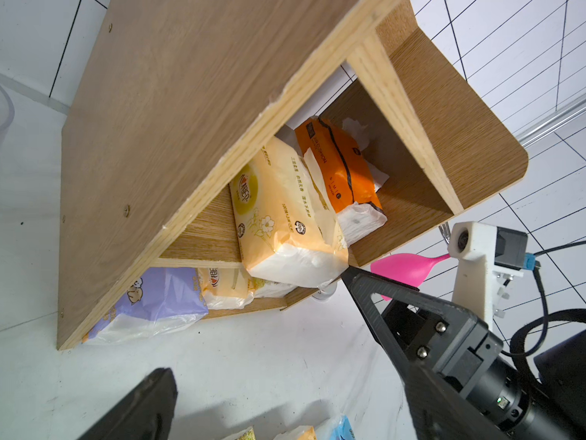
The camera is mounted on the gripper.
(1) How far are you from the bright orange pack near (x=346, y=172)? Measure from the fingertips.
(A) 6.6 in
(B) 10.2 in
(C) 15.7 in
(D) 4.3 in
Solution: B
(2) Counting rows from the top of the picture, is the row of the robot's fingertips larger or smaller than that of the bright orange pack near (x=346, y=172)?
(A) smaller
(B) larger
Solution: B
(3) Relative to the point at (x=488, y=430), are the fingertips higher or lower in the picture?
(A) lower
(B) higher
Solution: B
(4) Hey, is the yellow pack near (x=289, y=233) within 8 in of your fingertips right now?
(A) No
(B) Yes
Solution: B
